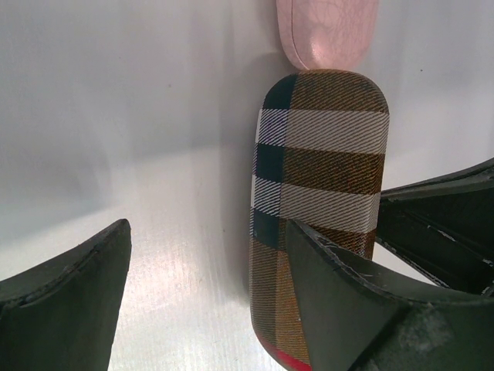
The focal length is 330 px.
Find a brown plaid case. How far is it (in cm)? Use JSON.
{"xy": [324, 112], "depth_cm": 13.3}
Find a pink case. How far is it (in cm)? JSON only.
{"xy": [326, 26], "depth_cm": 16.1}
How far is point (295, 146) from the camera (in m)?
0.14
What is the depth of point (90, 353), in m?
0.10
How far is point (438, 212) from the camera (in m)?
0.17
